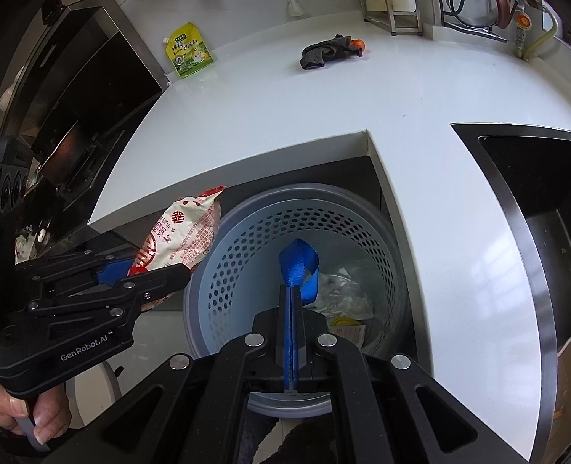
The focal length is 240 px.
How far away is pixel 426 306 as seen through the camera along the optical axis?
4.78 inches

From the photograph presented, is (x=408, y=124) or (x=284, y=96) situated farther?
(x=284, y=96)

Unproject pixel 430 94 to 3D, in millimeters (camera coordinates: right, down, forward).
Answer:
(178, -173, 213)

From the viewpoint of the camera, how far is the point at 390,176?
17.5cm

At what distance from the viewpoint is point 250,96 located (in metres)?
0.323

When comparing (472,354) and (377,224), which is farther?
(377,224)

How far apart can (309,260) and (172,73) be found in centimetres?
81.3

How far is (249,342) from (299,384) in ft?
0.075

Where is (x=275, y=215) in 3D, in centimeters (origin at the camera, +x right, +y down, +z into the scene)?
(-1.4, -2.3, 32.4)

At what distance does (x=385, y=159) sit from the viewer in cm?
18.5

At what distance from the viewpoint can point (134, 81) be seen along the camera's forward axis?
0.527 m

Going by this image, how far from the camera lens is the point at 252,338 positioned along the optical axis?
0.258ft

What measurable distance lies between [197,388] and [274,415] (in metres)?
0.168

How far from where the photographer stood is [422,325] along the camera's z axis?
0.402ft

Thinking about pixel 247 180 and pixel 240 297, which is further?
pixel 240 297

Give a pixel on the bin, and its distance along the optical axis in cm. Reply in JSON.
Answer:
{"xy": [225, 284], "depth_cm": 33.1}

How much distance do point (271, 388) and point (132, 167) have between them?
44.0 cm

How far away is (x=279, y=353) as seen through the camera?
0.074 metres
